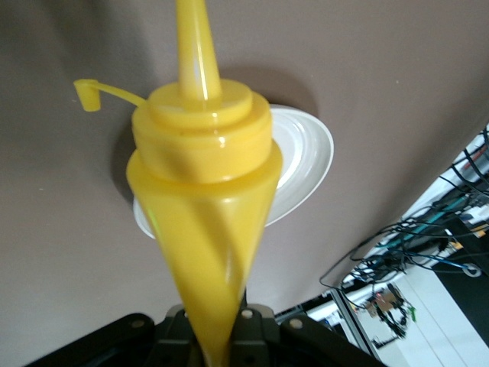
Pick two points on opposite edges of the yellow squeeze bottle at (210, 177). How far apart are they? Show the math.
Physical size ≈ 4.2 cm
Endpoints: (144, 210), (277, 146)
Size in the image = √((277 - 144)² + (210 - 146)²) = 148 px
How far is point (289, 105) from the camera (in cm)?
26.3
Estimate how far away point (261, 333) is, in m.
0.11
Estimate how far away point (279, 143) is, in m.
0.29
